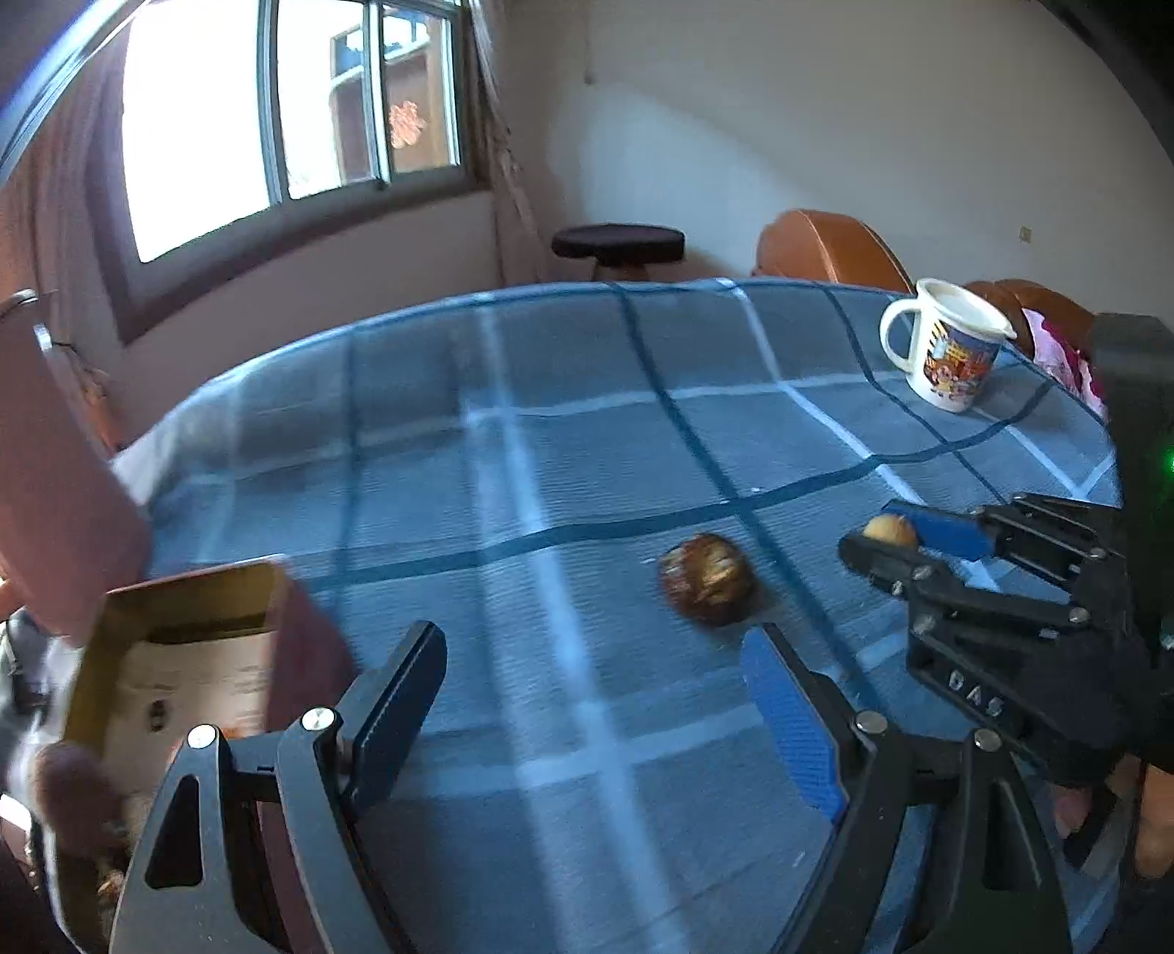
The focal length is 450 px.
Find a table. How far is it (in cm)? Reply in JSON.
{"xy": [588, 411], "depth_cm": 28.1}
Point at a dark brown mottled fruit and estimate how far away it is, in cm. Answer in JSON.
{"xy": [706, 578], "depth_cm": 16.7}
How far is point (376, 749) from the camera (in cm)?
7.0
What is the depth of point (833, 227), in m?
1.018
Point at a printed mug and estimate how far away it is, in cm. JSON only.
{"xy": [947, 345], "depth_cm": 26.7}
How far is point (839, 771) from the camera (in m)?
0.061
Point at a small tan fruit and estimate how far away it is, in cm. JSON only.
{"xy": [890, 528], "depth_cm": 15.2}
